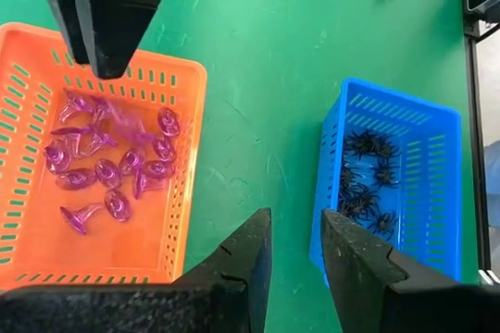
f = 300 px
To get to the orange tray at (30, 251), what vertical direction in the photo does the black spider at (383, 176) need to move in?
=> Down
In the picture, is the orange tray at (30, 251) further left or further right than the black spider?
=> Left
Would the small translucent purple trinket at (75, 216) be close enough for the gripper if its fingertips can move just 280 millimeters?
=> Yes
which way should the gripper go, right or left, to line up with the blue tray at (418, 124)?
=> Right
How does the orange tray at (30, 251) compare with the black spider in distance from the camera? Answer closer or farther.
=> Closer
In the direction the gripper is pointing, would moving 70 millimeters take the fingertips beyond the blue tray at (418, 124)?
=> No
